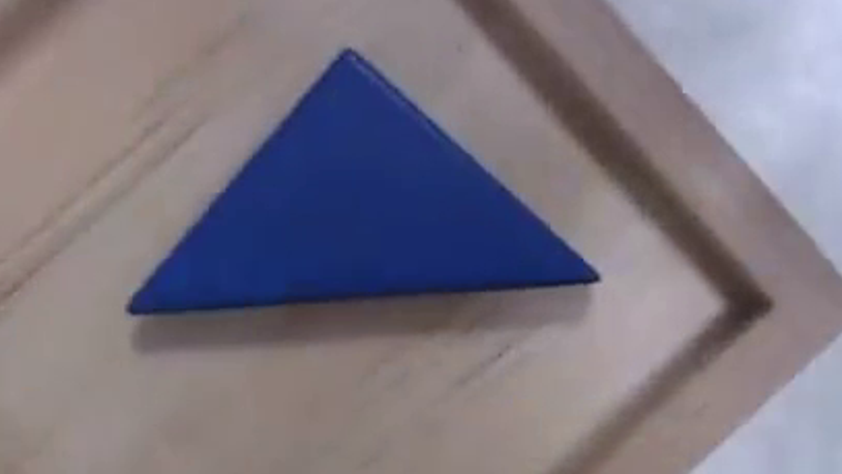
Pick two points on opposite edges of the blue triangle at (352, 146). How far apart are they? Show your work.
Actual size ≈ 3.6 cm
Edges: (346, 52), (363, 296)
Size in the image = √((363 - 346)² + (296 - 52)²) = 245 px
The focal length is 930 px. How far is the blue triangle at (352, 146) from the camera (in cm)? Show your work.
Distance = focal length · actual size / size in the image = 930 · 3.6 / 245 = 13.7 cm
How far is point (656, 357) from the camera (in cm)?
14.5
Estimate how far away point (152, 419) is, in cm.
14.5
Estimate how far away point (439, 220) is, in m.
0.138
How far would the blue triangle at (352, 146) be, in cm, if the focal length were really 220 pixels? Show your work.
Distance = focal length · actual size / size in the image = 220 · 3.6 / 245 = 3.2 cm
